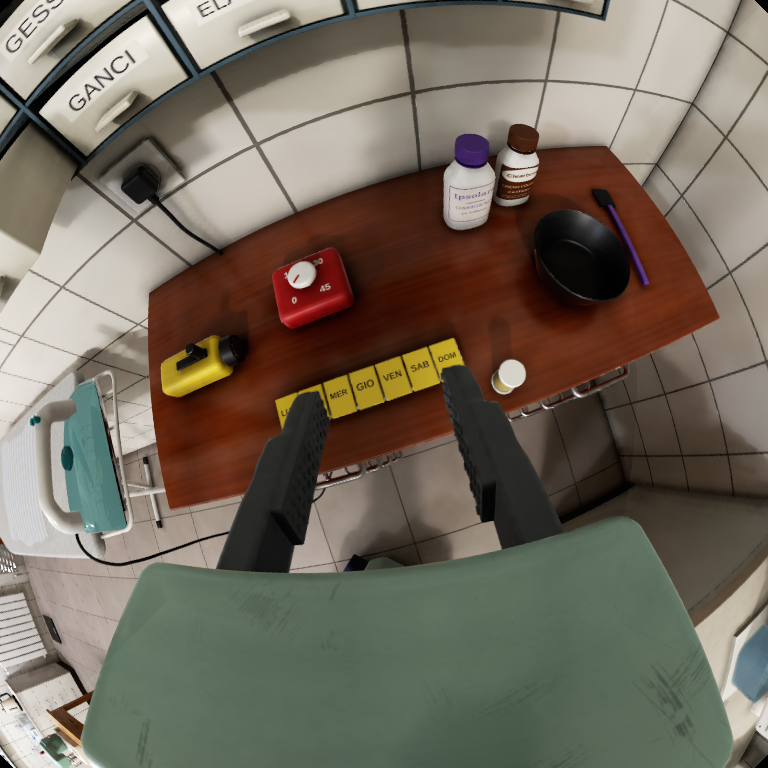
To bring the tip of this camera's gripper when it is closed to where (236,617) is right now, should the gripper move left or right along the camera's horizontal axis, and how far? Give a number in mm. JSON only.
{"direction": "left", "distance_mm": 20}

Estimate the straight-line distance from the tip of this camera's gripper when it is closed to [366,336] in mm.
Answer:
243

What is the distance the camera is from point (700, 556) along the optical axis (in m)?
0.356

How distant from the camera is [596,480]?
1.042 metres

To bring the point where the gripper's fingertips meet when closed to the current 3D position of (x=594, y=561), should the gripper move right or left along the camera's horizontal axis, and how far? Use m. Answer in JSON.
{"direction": "right", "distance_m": 0.027}

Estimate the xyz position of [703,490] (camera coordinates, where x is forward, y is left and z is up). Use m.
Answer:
(0.560, -0.918, -0.306)

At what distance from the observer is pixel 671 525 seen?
536mm

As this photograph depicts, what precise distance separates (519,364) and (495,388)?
0.047m

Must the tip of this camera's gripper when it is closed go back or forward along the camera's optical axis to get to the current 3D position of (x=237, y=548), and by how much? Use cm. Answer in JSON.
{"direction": "back", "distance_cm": 7.3}

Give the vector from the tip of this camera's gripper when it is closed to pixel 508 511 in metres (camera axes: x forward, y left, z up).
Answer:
(-0.077, -0.026, -0.026)

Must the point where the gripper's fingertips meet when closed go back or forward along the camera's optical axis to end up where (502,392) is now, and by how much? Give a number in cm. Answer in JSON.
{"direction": "forward", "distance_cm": 19.7}

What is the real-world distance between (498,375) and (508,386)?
1.8cm

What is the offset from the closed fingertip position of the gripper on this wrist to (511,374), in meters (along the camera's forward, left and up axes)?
(0.160, -0.124, 0.009)

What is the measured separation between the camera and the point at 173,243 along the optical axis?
1.256ft

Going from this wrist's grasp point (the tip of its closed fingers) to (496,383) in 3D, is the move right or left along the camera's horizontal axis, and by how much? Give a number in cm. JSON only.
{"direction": "right", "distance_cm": 11.9}

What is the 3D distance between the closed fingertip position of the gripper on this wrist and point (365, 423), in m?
0.222

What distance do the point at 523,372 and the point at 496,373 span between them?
37mm

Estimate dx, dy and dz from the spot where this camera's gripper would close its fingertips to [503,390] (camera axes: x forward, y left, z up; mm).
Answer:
(191, -127, -7)

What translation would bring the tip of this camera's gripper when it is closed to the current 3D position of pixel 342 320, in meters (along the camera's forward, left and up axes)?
(0.244, 0.049, 0.076)

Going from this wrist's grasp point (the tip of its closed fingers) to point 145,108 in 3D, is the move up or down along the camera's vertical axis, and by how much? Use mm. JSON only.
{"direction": "up", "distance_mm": 182}
